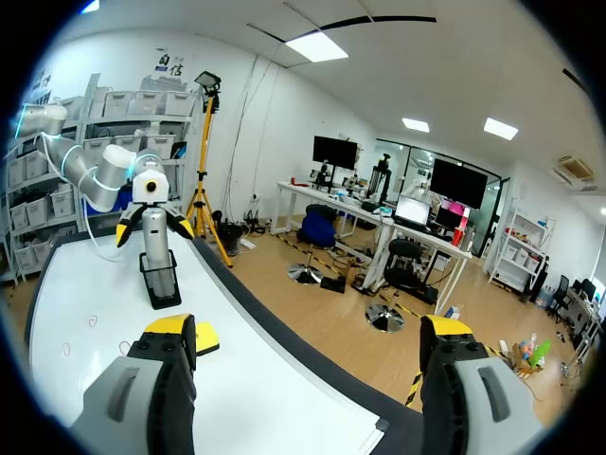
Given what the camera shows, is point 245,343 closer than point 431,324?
No

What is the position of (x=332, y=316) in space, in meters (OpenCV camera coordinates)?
(0.201, 0.681, 1.516)

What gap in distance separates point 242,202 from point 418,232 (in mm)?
2407

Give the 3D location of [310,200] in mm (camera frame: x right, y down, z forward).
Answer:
(41, -641, 4023)

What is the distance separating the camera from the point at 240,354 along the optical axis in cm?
28.3

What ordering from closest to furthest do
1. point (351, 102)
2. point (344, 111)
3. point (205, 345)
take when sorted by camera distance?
1. point (205, 345)
2. point (351, 102)
3. point (344, 111)

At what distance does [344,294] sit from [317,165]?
2.81 m

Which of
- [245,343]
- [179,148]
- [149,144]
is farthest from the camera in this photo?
[179,148]

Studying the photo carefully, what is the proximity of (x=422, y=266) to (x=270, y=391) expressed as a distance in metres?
2.83

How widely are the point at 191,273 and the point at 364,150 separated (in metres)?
5.48

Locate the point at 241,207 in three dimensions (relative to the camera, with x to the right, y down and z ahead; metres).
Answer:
(-1.003, -0.379, 2.906)

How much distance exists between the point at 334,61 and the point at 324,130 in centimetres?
164.1

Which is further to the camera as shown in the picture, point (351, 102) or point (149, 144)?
point (351, 102)

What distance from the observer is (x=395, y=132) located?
4857 mm

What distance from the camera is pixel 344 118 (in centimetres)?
397.9

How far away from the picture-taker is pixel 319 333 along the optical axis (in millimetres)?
1318

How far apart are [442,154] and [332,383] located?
594.7cm

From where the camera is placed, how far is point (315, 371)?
0.926 feet

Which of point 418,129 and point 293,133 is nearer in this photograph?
point 293,133

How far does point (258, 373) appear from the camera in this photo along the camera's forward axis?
0.26 metres

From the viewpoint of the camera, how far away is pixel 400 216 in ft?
6.16

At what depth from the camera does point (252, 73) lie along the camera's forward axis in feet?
7.01

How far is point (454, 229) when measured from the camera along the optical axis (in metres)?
1.40
